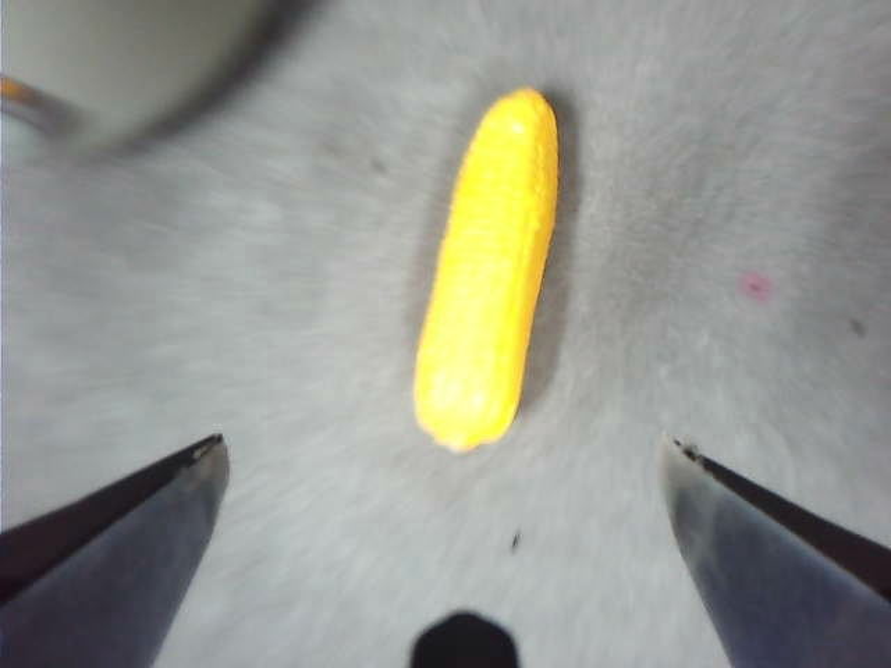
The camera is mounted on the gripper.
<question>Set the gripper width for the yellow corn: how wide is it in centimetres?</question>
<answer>3.9 cm</answer>
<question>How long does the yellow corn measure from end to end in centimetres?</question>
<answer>13.9 cm</answer>
